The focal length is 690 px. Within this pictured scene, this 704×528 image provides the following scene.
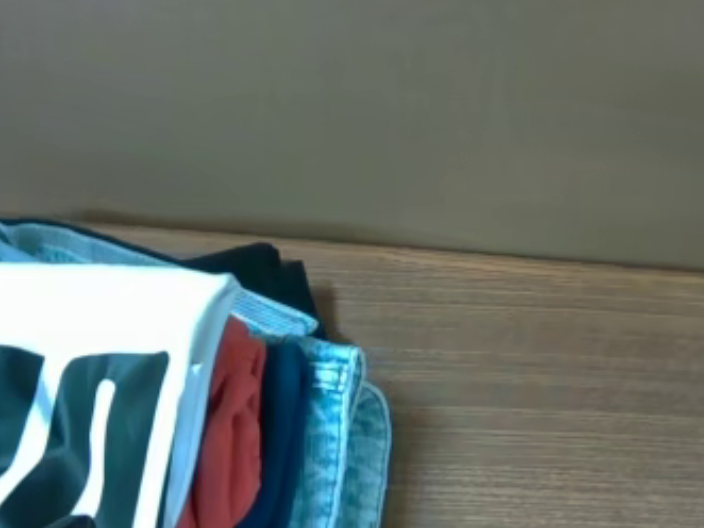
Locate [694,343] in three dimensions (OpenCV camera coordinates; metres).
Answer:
(0.207, 0.048, 0.393)

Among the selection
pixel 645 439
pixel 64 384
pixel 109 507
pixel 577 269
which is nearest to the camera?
pixel 109 507

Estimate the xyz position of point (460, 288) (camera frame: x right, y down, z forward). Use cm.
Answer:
(6.9, 1.6, 43.4)

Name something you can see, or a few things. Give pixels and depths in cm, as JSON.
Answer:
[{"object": "white T-shirt", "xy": [20, 318], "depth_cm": 27.5}]

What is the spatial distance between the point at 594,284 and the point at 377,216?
0.470 feet

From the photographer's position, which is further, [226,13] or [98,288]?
[226,13]

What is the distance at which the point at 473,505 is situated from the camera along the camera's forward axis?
1.188 ft

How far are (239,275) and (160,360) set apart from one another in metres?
0.176

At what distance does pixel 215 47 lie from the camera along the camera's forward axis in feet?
1.097

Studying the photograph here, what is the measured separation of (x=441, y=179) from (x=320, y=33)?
111mm

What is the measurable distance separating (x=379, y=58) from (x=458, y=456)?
8.41 inches

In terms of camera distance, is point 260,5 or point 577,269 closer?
point 260,5

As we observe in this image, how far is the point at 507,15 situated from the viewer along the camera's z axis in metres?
0.285

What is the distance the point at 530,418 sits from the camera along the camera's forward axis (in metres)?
0.384

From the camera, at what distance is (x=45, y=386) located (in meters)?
0.263

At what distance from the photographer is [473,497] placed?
14.36 inches

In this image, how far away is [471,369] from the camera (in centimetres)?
40.4

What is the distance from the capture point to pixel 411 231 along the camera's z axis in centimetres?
43.6
